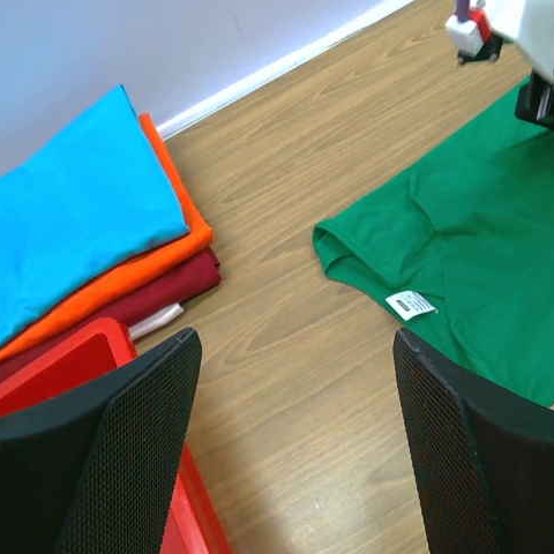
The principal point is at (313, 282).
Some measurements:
Give the coordinates of the small white neck label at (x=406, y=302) relative to where the fingertips meet when the gripper is closed, in inches, camera axes x right, y down, z forward.
=> (3.2, -0.1, 8.6)
